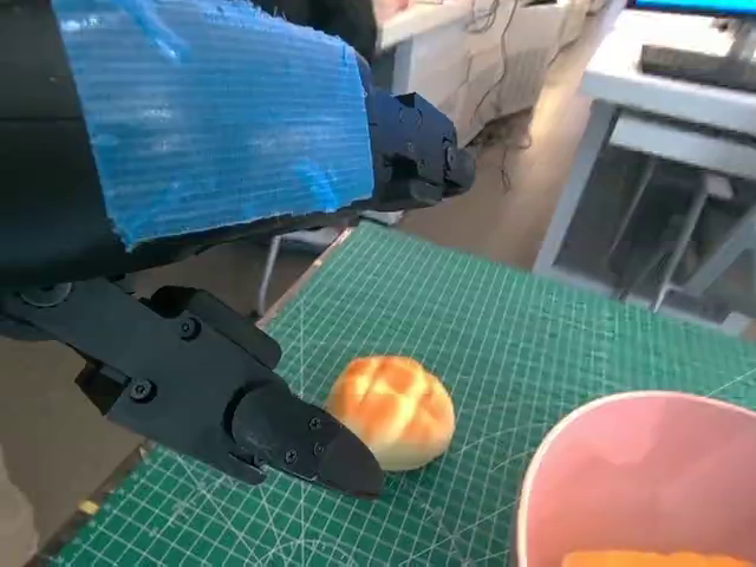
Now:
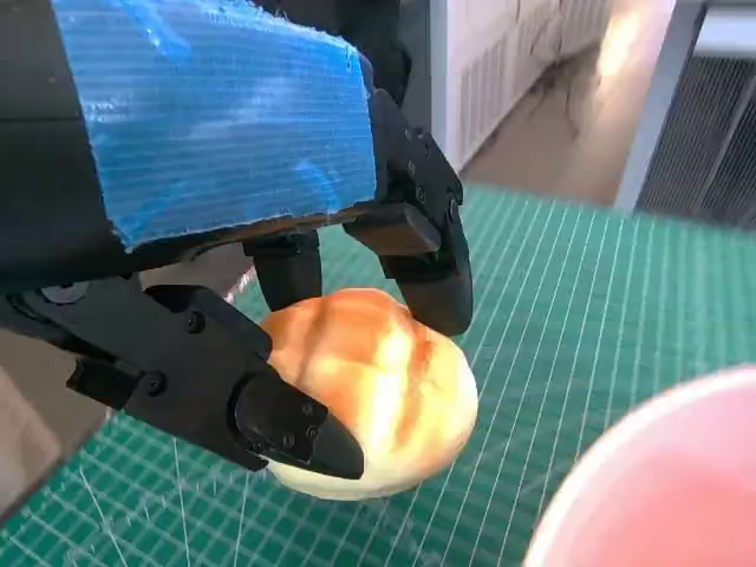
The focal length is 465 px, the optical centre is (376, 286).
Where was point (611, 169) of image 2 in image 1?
[537, 223]
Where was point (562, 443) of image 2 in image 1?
[517, 441]
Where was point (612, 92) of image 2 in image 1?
[541, 155]
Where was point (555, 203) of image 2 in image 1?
[509, 268]
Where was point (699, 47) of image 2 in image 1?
[612, 141]
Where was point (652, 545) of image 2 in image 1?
[574, 491]
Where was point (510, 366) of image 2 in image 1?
[481, 388]
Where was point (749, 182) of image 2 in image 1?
[645, 250]
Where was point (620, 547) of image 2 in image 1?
[559, 490]
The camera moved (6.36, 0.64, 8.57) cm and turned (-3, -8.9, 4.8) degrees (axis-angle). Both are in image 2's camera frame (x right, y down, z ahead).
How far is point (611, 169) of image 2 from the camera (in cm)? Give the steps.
In image 1: (537, 223)
Lens distortion: small
Without the rotation = (537, 223) rotated by (3, 8.9, -4.8) degrees = (618, 175)
Disparity in x = 618 - 611 = 7 px, too small to triangulate
Estimated depth ≈ 171.5 cm
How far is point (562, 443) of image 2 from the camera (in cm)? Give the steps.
In image 1: (517, 441)
Lens distortion: small
Without the rotation = (517, 441) rotated by (3, 8.9, -4.8) degrees = (610, 407)
Disparity in x = 610 - 562 = 48 px
Pixels from centre = 610 - 376 = 234 px
Depth = (focal length · move right - pixels from centre · move ahead) / disparity = (465 · 6.36 - 234 · 8.57) / 48 = (2957.4 - 2005.38) / 48 = 952.02 / 48 = 19.8 cm
